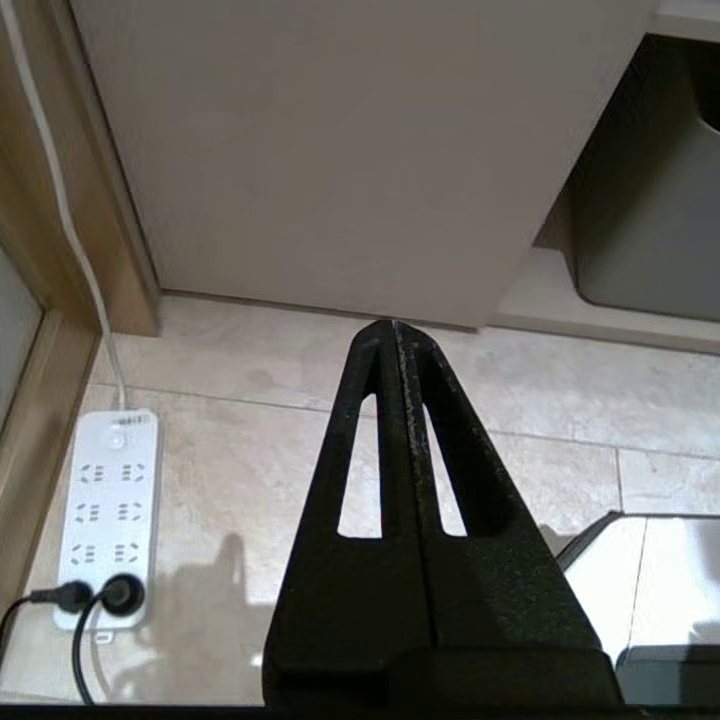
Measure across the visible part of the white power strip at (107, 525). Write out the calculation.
Physical span ≈ 24.5 cm
Edge pixels: (102, 630), (114, 411)
Span in pixels = √((114 - 102)² + (630 - 411)²) = 219 px
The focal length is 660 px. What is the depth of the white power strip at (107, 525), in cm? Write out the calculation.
Depth = focal length × physical span / span in pixels = 660 × 24.5 / 219 = 73.8 cm
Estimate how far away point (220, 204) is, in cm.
67.1
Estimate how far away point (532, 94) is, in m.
0.514
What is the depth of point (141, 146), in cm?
60.4
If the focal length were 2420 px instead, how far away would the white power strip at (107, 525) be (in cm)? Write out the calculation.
Depth = focal length × physical span / span in pixels = 2420 × 24.5 / 219 = 270.7 cm
